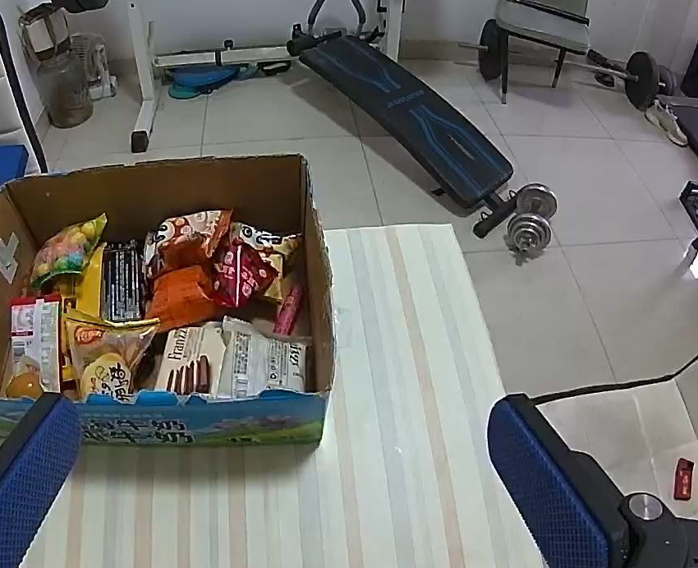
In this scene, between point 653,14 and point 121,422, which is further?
point 653,14

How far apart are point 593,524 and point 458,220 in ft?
5.171

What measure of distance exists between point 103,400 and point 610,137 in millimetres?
2265

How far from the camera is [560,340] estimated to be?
53.07 inches

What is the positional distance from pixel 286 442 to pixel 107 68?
204.9 centimetres

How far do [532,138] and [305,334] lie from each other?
68.65 inches

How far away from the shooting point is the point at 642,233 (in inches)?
64.33

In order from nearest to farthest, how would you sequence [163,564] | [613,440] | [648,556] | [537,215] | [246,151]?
[648,556]
[163,564]
[613,440]
[537,215]
[246,151]

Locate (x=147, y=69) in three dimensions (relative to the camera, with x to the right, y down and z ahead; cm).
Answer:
(-78.0, -84.5, 174.9)

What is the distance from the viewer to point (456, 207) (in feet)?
5.359

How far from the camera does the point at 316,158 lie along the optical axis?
5.713 feet

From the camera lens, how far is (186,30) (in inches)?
73.03

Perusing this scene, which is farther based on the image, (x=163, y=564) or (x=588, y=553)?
(x=163, y=564)

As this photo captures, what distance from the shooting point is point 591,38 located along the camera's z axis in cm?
215.3

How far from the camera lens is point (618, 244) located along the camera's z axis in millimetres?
1591

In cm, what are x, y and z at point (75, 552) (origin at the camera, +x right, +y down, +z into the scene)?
(-22.1, 23.4, 33.8)

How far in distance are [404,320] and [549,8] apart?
1.921 metres

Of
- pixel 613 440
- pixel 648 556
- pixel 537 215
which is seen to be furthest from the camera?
pixel 537 215

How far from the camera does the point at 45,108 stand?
1740 millimetres

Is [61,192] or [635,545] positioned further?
[61,192]

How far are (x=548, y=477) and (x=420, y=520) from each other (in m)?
0.345

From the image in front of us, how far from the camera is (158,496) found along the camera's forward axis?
15.05 inches

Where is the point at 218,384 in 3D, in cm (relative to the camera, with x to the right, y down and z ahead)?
(-10.7, 8.4, 40.6)
